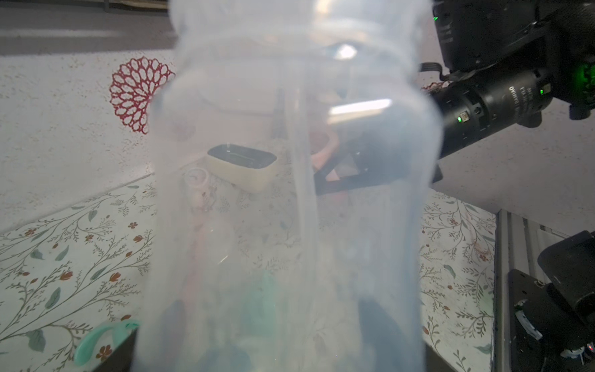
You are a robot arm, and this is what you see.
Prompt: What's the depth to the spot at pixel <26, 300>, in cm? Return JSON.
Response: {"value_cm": 29.1}

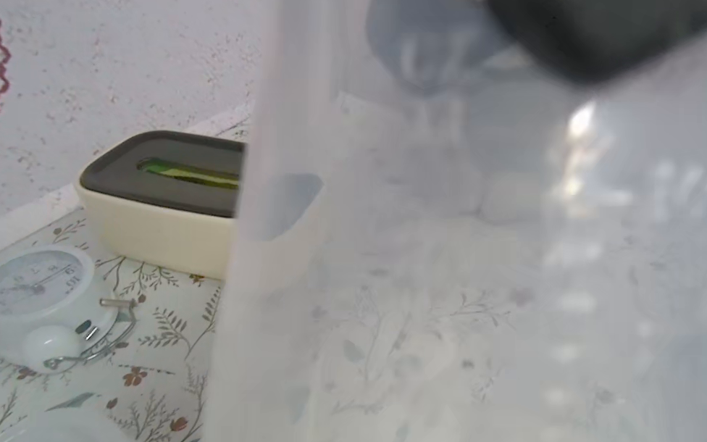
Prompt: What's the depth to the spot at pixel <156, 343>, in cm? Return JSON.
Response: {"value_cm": 39.9}

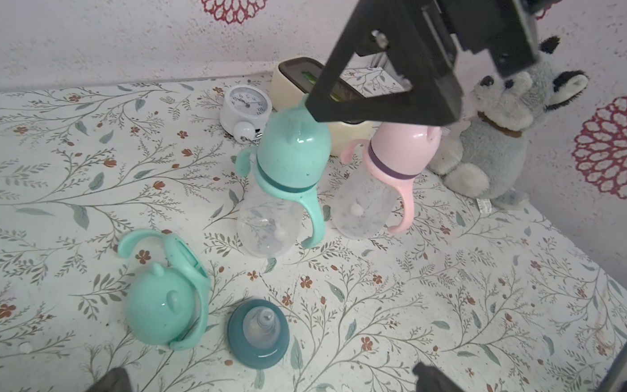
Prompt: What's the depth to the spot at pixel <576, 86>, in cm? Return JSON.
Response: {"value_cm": 47.4}

